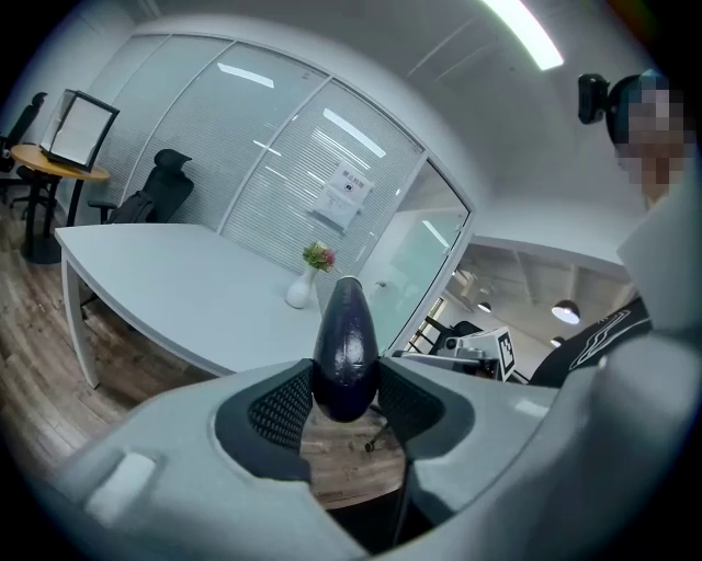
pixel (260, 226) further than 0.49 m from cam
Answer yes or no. yes
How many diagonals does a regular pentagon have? A regular pentagon has five diagonals.
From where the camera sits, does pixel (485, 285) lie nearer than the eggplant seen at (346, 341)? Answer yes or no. no
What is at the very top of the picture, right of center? A bright ceiling light
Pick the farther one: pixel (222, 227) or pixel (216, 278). Comparing pixel (222, 227) with pixel (216, 278), the object at greater depth is pixel (222, 227).
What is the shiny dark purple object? An eggplant
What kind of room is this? An office with glass partitions
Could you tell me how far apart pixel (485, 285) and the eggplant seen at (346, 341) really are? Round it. From pixel (485, 285) to the eggplant seen at (346, 341) it is 6.0 m.
